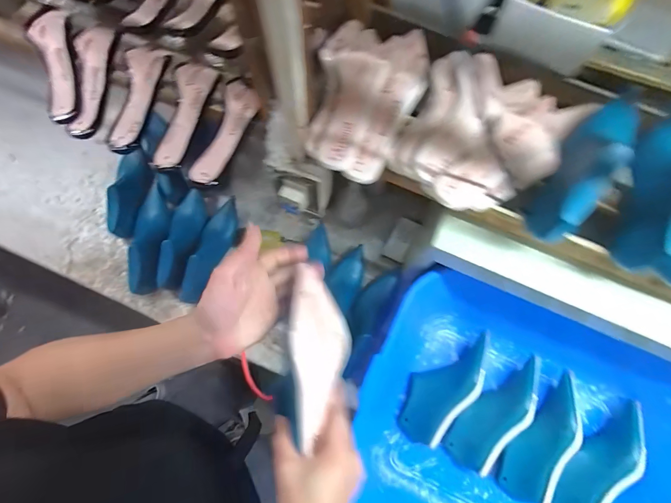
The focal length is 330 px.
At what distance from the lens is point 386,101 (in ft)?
1.429

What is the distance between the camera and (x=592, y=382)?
65.5 centimetres

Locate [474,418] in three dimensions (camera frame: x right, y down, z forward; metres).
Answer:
(0.270, 0.325, 0.632)

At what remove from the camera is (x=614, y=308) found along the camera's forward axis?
22.94 inches

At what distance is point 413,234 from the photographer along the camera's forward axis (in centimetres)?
72.6

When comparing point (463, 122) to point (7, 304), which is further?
point (7, 304)

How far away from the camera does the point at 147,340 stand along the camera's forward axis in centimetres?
34.5

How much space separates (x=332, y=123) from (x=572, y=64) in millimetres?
389

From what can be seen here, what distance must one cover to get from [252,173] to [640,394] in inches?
36.63

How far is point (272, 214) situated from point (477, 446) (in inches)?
25.20

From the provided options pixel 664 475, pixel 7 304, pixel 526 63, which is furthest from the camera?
pixel 7 304

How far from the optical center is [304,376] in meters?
0.361

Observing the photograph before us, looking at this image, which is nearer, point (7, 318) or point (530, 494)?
point (530, 494)

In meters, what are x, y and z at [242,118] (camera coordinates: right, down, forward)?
(-0.139, -0.199, 0.487)

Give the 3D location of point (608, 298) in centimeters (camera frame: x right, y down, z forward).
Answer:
(49.7, 8.6, 59.3)

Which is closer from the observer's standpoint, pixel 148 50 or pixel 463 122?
pixel 463 122

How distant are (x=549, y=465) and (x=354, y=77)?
73.4cm

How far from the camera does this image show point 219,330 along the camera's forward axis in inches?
13.24

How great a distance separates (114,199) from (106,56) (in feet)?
0.973

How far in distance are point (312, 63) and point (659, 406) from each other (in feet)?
2.866

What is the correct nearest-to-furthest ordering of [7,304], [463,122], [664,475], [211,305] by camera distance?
[211,305]
[463,122]
[664,475]
[7,304]

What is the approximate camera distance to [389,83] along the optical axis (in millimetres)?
439

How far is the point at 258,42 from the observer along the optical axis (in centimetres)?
36.5
